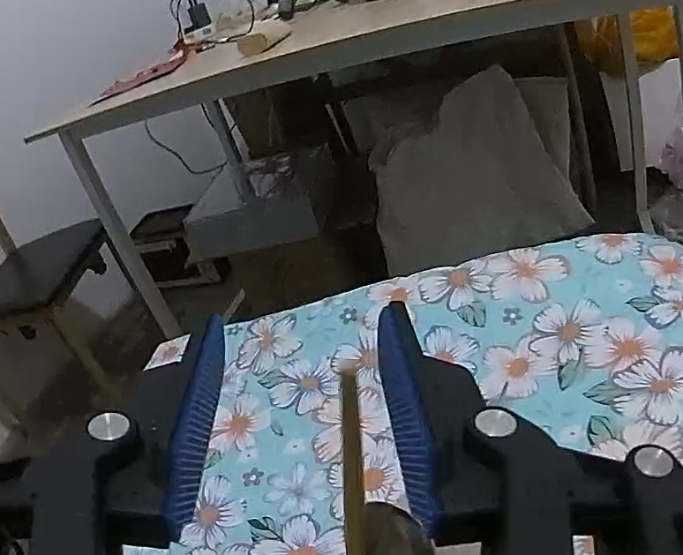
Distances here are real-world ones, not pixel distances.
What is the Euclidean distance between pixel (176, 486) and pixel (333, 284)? 1113 millimetres
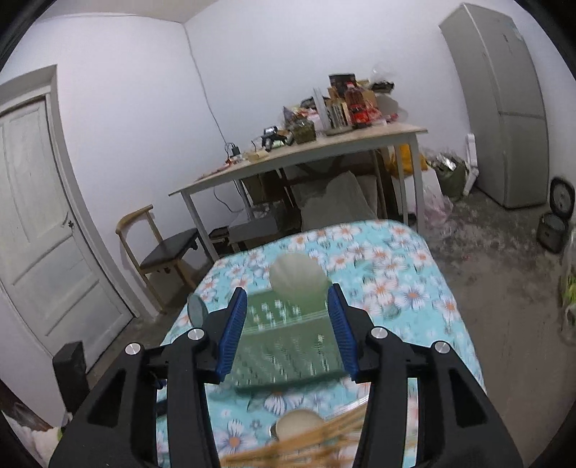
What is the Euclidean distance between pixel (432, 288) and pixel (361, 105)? 1069 millimetres
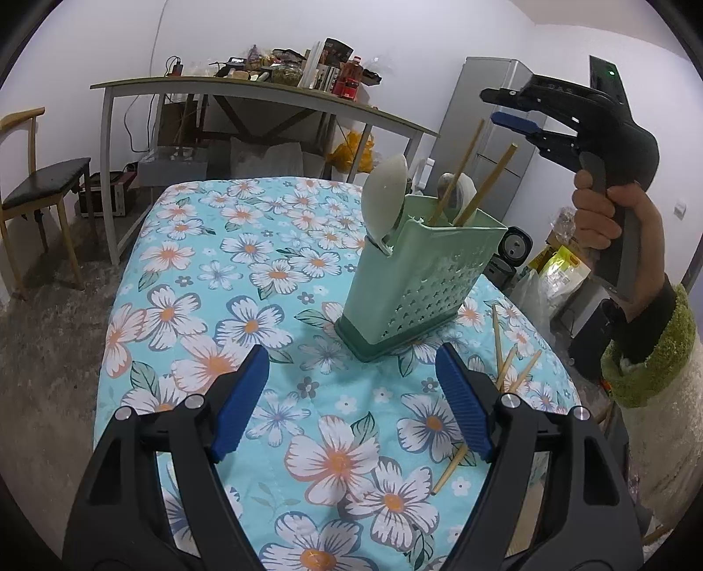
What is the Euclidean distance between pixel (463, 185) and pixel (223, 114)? 1773 millimetres
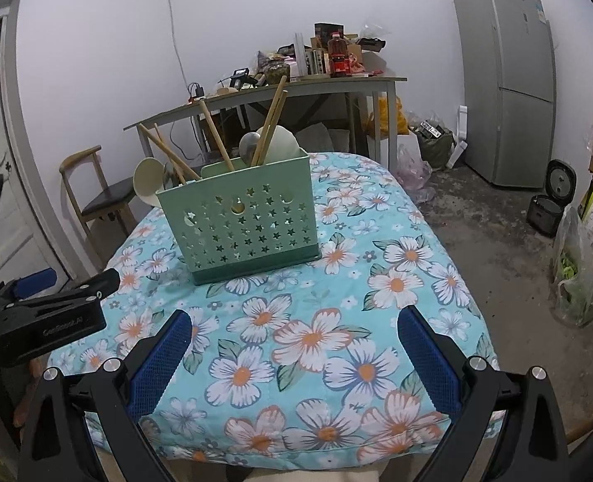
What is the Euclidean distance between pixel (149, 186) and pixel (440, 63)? 2354 millimetres
